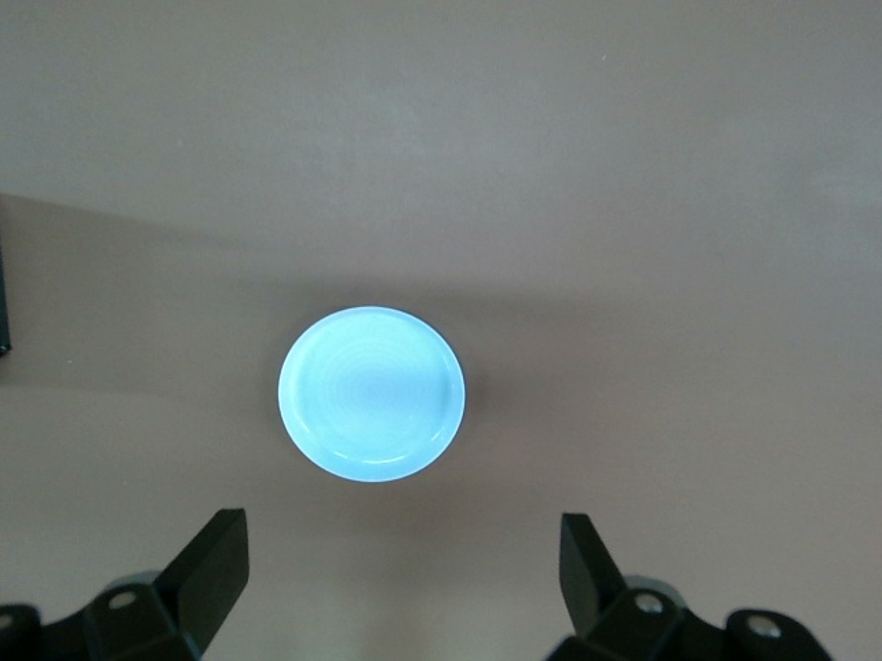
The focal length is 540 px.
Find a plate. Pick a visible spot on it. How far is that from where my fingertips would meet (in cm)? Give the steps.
Where the fingertips would meet: pixel (409, 526), depth: about 16.4 cm
Plate: pixel (374, 391), depth: about 54.9 cm
Ahead = object depth - fingertip depth = 54.9 - 16.4 = 38.5 cm
Right of the fingertips: about -6.1 cm
Down from the fingertips: about 0.1 cm
Distance = sqrt(ahead^2 + right^2 + down^2) = sqrt(38.5^2 + (-6.1)^2 + 0.1^2) = 39.0 cm
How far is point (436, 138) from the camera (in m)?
0.496
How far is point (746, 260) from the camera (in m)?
0.534
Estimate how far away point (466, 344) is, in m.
0.543
